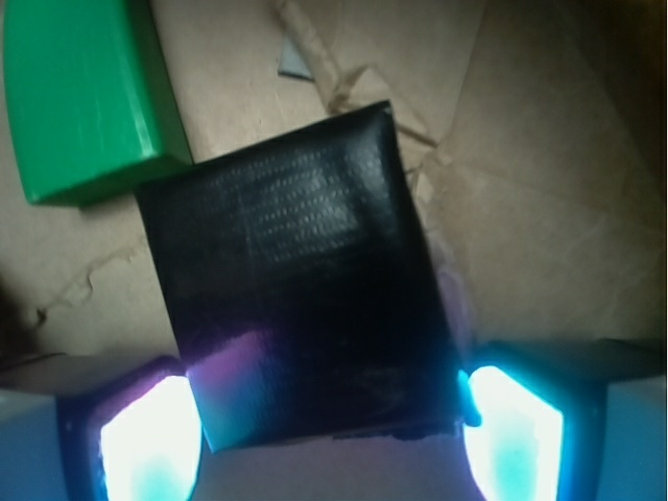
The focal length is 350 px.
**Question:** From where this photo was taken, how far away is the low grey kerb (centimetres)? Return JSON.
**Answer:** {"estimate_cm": null}

**Question:** Where in the image do you see a green rectangular block, and how far from the camera (in centimetres)? Return JSON.
**Answer:** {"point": [89, 99], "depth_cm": 5.8}

**Question:** quick q: the point at (139, 309) under 4 centimeters from the cam? Return JSON.
**Answer:** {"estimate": false}

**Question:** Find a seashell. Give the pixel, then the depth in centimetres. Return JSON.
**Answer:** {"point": null, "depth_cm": null}

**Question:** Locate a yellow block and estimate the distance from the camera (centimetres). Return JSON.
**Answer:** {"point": null, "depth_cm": null}

